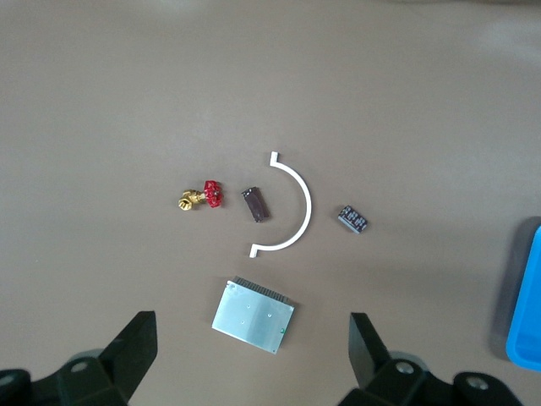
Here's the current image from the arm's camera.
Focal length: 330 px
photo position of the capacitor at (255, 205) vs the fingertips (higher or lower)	higher
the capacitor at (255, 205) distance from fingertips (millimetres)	439
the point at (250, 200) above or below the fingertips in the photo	above
